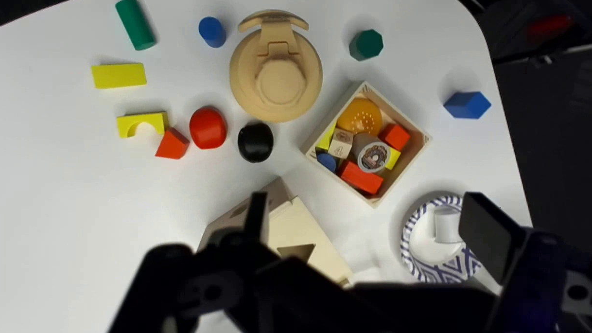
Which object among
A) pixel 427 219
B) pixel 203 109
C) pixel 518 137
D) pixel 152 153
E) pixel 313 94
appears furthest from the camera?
pixel 518 137

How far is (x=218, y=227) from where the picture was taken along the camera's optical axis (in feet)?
1.655

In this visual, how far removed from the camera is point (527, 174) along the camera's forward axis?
1.481 metres

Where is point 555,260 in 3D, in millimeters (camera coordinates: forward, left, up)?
(102, -74, -27)

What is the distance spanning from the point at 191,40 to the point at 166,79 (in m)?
0.068

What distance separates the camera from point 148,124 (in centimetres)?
49.6

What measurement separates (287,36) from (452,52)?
37.7 cm

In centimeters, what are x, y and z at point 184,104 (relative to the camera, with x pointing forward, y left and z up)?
(52.6, 16.5, 9.2)

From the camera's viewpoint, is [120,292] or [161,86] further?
[120,292]

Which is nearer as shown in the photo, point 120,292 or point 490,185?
point 120,292

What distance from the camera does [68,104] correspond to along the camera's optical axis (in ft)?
1.671

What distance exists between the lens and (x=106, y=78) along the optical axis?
0.492 m

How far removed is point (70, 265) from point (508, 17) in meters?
0.983

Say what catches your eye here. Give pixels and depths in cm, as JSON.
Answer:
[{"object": "lid", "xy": [281, 82], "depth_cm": 27.7}]

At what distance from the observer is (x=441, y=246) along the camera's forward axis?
60.0 cm

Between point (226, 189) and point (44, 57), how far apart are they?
311 millimetres

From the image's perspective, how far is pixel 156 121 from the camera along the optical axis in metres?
0.497

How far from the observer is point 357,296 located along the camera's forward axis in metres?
0.083
